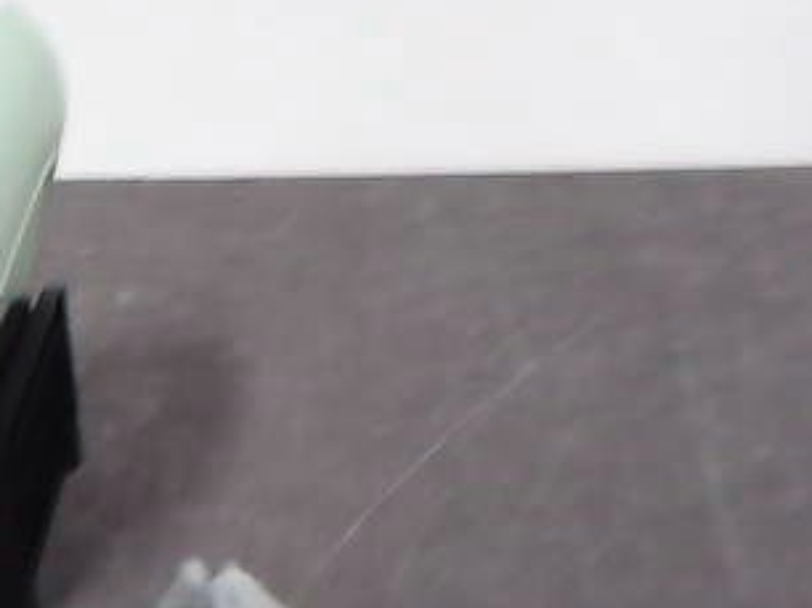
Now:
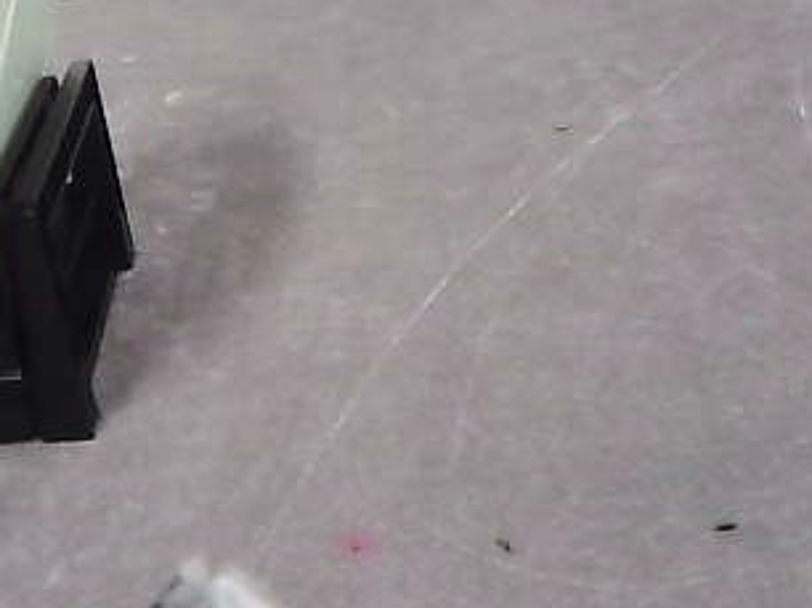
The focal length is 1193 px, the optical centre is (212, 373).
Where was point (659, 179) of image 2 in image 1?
[559, 436]
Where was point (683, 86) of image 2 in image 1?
[585, 346]
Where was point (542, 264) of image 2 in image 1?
[452, 508]
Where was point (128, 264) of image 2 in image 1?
[75, 466]
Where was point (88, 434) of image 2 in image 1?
out of view
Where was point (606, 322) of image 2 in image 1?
[504, 573]
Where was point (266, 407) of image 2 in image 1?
out of view
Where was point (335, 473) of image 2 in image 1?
out of view
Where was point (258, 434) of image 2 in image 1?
out of view
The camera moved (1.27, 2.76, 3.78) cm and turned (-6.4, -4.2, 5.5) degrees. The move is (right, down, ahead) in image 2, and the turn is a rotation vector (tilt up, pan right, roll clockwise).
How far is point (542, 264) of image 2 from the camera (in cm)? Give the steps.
Same point in image 1: (452, 508)
Lens distortion: small
With the camera's turn undone = (452, 508) rotated by (6.4, 4.2, -5.5) degrees = (549, 347)
Shift in y = 347 - 264 = 83 px
Pixels from centre = 347 - 373 = -26 px
Depth = (focal length · move down - pixels from centre · move ahead) / shift = (1193 · 2.76 - (-26) · 3.78) / 83 = (3292.68 - (-98.28)) / 83 = 3390.96 / 83 = 40.9 cm
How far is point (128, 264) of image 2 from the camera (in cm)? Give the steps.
Same point in image 1: (75, 466)
Lens distortion: small
With the camera's turn undone = (75, 466) rotated by (6.4, 4.2, -5.5) degrees = (166, 341)
Shift in y = 341 - 264 = 77 px
Pixels from centre = 341 - 373 = -32 px
Depth = (focal length · move down - pixels from centre · move ahead) / shift = (1193 · 2.76 - (-32) · 3.78) / 77 = (3292.68 - (-120.96)) / 77 = 3413.64 / 77 = 44.3 cm
